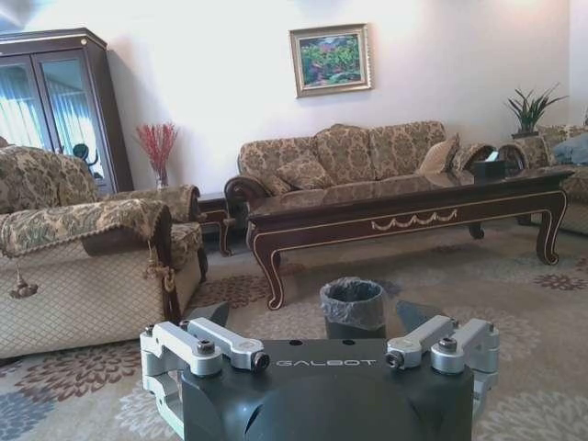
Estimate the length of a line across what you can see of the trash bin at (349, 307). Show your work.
Real span ≈ 21.6 cm
Opposite edges: (322, 307), (385, 307)
Span in the image = 385 - 322 = 63 px
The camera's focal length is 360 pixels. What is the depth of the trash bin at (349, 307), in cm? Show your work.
Depth = focal length · real span / span in the image = 360 · 21.6 / 63 = 123.4 cm
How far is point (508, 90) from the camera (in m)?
3.83
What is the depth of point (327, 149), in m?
3.52
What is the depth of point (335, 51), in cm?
363.6
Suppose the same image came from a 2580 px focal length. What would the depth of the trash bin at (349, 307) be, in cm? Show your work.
Depth = focal length · real span / span in the image = 2580 · 21.6 / 63 = 884.6 cm
